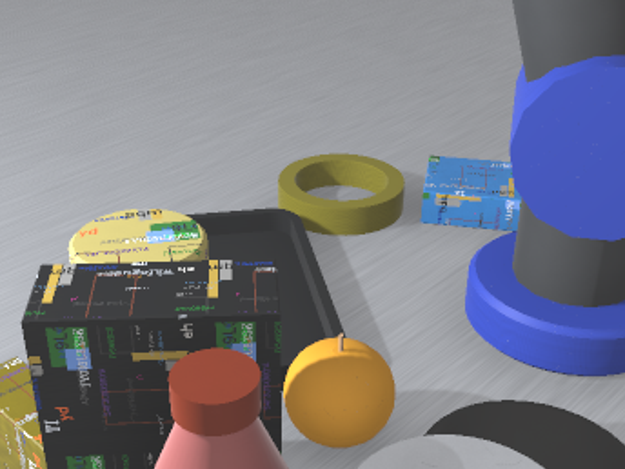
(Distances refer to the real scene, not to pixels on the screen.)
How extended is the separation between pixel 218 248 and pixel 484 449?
41.3 centimetres

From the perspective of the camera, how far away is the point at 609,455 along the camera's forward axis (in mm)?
473

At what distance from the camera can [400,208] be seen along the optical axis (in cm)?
76.0

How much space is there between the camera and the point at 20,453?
0.436 metres

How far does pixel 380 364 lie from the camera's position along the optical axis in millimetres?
508

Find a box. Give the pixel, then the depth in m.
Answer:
(471, 193), 0.739 m

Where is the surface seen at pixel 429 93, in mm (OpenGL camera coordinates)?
(125, 150, -1013)

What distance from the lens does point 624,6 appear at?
0.503m

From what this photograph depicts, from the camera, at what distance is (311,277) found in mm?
649

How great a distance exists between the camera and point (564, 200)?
53.8cm

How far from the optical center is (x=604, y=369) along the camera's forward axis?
1.885 ft

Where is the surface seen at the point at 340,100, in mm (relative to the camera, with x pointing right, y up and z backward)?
(29, 139, -991)
